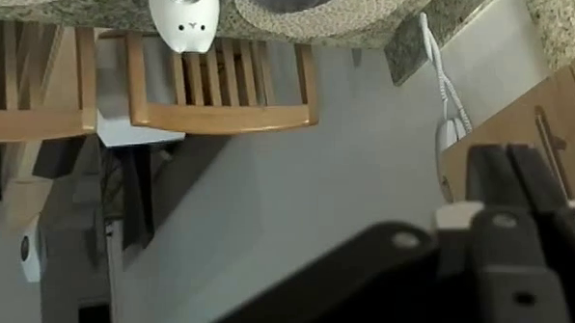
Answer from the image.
Prompt: distance camera pixel (x=242, y=6)
Give it in feet. Number only.
Response: 4.5

Prompt: Pick the farther one: pixel (x=237, y=221) or pixel (x=130, y=298).
Response: pixel (x=130, y=298)

Prompt: What's the depth of pixel (x=292, y=14) in this frame in feet? Number only.
Response: 4.7

Prompt: What's the depth of pixel (x=175, y=155) in this frame in feet? Number only.
Response: 9.9

Prompt: Distance, pixel (x=237, y=221) to pixel (x=175, y=155) in feet? Number only.
Response: 2.2

Prompt: Depth check: is pixel (x=504, y=35) in front of pixel (x=110, y=158) from the camera's point of view?
Response: Yes

